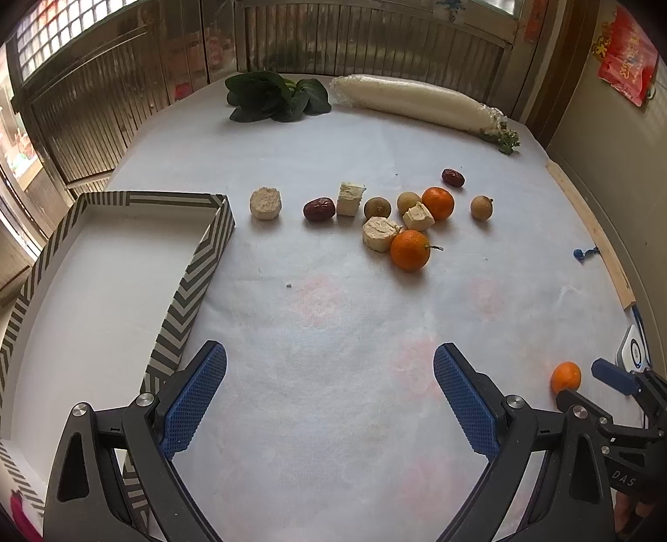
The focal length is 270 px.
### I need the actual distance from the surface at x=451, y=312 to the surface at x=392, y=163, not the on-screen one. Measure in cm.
Approximately 19.5 cm.

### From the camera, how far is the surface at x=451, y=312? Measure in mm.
Approximately 194 mm.

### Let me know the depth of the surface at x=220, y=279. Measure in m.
Approximately 0.198 m.

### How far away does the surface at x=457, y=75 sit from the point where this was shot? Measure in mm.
Approximately 462 mm.

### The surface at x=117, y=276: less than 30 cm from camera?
Yes.

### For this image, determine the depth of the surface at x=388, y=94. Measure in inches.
Approximately 13.7 in.

